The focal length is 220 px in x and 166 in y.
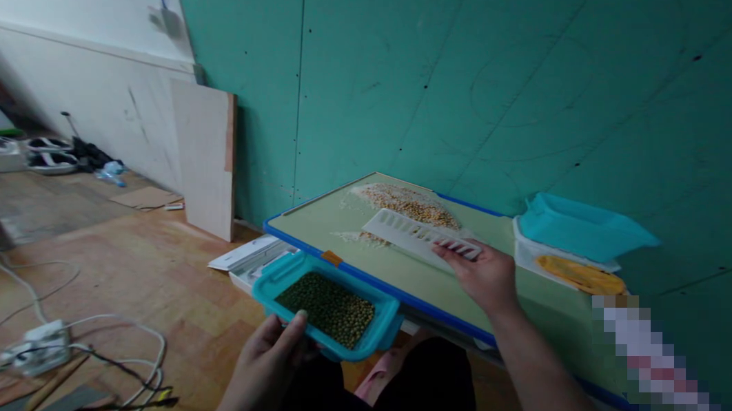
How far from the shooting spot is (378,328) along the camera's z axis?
0.294 metres

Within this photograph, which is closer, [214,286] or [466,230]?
[466,230]

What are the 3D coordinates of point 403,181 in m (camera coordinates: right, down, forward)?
(0.117, -0.101, 0.675)

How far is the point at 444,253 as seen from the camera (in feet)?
0.937

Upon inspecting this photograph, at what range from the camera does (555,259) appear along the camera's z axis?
43.4cm

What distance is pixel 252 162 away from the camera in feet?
3.451

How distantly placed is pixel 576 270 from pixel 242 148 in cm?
128.2

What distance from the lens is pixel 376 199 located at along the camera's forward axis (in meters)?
0.531

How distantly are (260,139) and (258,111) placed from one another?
0.485 feet

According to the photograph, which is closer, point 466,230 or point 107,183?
point 466,230

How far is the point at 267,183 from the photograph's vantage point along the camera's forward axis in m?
1.096

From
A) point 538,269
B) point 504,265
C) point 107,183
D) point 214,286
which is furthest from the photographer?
point 107,183

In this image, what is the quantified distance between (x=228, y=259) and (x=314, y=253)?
3.090ft

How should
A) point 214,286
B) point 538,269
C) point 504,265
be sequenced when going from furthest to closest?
point 214,286, point 538,269, point 504,265

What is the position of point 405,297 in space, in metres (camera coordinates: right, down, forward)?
(0.057, 0.175, 0.311)

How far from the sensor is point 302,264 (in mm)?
396

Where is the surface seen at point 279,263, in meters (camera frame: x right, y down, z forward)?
(-0.133, 0.118, 0.332)

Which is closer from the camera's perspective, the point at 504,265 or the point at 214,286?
the point at 504,265

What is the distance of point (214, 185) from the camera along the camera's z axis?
3.489 ft

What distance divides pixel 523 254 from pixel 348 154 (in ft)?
1.989

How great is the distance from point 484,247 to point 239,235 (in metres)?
1.298

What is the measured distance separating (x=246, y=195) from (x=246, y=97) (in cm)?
67.7

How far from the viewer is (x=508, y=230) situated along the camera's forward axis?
0.574 m
